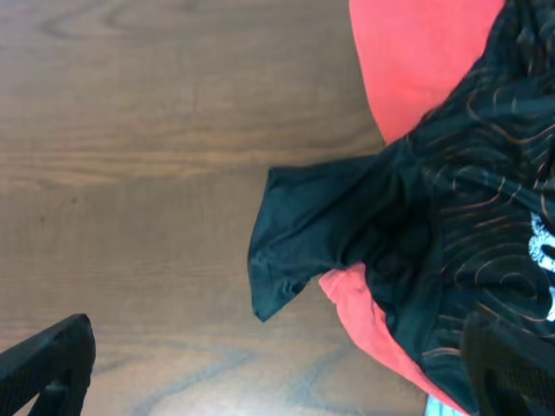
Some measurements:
In this image, the depth of the spot at x=401, y=335 is roughly 292 millimetres.
Along the camera's viewing axis, the spot at x=433, y=286 is 292 millimetres out.
Of the spot at x=265, y=56 and the spot at x=493, y=163, the lower depth value goes to the spot at x=493, y=163.
